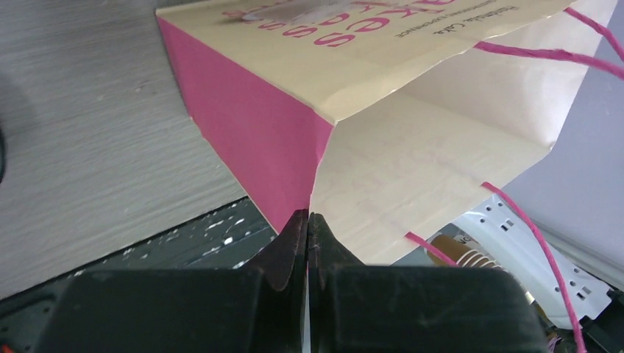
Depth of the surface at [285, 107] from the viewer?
12.6 centimeters

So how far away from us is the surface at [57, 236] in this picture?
34.3 centimeters

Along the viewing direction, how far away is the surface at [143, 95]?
32.6 centimeters

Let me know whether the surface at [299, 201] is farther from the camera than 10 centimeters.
yes

